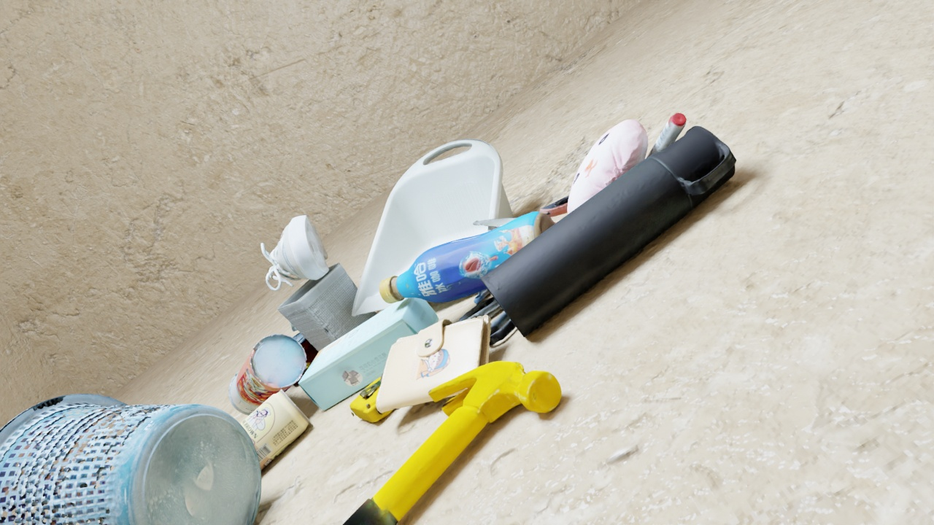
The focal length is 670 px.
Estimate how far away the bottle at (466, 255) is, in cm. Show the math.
Opposite edges: (379, 288), (553, 224)
Physical span across the view ≈ 20.3 cm
Span in pixels = √((553 - 379)² + (288 - 224)²) = 185 px
Distance = focal length · physical span / span in pixels = 670 · 20.3 / 185 = 73.5 cm
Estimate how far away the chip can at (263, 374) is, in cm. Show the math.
Opposite edges: (229, 396), (303, 347)
Physical span across the view ≈ 12.1 cm
Span in pixels = √((303 - 229)² + (396 - 347)²) = 89 px
Distance = focal length · physical span / span in pixels = 670 · 12.1 / 89 = 91.1 cm
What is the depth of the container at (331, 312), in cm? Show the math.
Opposite edges: (292, 329), (356, 287)
Physical span across the view ≈ 11.1 cm
Span in pixels = √((356 - 292)² + (329 - 287)²) = 77 px
Distance = focal length · physical span / span in pixels = 670 · 11.1 / 77 = 96.6 cm
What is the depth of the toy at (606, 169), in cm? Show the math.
Opposite edges: (568, 196), (647, 137)
Physical span across the view ≈ 10.5 cm
Span in pixels = √((647 - 568)² + (196 - 137)²) = 99 px
Distance = focal length · physical span / span in pixels = 670 · 10.5 / 99 = 71.1 cm
